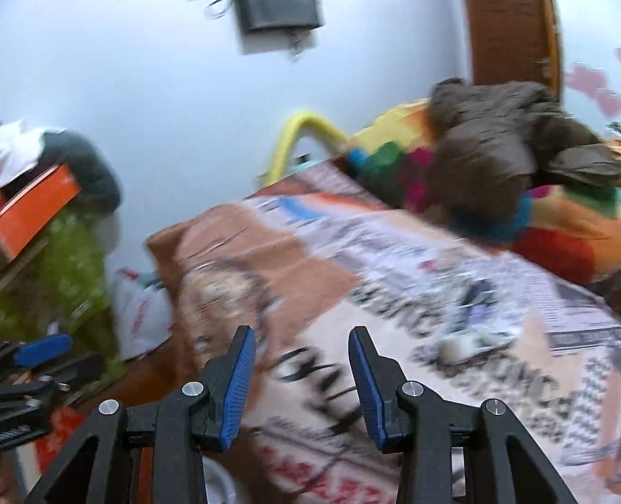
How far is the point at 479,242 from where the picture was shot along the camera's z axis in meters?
0.41

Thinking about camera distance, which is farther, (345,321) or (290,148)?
(290,148)

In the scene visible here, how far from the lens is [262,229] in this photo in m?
0.49

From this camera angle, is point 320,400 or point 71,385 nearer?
point 71,385

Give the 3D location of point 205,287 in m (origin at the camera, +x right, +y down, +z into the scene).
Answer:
(-0.149, 0.050, 0.385)

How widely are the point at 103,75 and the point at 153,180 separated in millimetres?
506

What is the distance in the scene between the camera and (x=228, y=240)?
1.509 feet

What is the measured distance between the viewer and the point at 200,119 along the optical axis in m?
1.03

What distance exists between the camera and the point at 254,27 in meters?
0.89

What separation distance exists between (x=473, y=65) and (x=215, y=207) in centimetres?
289.5

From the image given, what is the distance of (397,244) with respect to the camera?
17.75 inches

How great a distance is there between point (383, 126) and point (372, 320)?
65.1 centimetres

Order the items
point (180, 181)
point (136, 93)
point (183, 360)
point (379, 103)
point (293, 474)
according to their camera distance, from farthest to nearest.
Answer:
point (379, 103)
point (180, 181)
point (136, 93)
point (183, 360)
point (293, 474)

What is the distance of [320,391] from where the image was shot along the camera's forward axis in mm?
287

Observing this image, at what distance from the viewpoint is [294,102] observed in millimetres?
1266

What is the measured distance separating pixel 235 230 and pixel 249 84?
0.94 m

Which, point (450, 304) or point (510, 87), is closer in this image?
point (450, 304)

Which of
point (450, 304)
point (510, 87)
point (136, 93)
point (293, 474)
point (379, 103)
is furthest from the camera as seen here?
point (379, 103)

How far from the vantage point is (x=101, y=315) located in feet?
2.60

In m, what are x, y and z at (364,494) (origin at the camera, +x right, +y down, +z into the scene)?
(0.060, 0.248, 0.211)

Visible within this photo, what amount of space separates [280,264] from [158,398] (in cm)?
70.0

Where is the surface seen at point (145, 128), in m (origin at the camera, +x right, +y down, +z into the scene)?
(-0.634, -0.492, 0.897)

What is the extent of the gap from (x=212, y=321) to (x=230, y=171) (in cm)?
99.4
